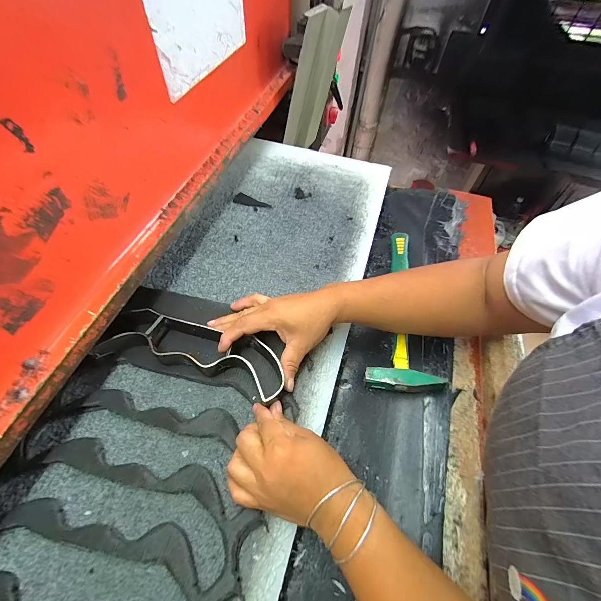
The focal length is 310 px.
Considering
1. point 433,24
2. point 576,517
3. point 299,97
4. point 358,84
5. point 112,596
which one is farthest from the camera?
point 358,84

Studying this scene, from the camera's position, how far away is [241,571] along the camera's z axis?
0.27m

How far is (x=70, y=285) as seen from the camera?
0.30m

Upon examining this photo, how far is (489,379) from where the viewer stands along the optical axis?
39.4 centimetres

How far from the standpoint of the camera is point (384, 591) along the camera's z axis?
0.765ft

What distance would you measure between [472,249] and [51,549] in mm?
676

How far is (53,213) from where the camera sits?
0.896 ft

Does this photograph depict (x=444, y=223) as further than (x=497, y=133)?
No

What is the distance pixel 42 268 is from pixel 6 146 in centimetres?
9.8

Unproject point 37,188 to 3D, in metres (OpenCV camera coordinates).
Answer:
(-0.219, -0.093, 0.255)

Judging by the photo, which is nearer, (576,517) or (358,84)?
(576,517)

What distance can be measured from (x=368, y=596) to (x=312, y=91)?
855 mm

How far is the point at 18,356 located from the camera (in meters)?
0.27

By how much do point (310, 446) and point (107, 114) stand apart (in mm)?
376

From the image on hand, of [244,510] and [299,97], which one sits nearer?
[244,510]

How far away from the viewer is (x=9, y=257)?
24.7 cm

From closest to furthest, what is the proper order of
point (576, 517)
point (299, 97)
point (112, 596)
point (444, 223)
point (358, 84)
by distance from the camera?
point (576, 517), point (112, 596), point (444, 223), point (299, 97), point (358, 84)

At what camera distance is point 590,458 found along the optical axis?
164mm

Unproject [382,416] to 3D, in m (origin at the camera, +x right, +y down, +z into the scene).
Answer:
(0.106, 0.150, 0.395)

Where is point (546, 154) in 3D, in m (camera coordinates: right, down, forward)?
(1.000, -0.594, 1.277)

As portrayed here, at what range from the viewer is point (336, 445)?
14.62 inches

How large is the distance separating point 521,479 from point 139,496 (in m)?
0.33

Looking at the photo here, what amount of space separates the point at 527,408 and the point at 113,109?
0.45 m
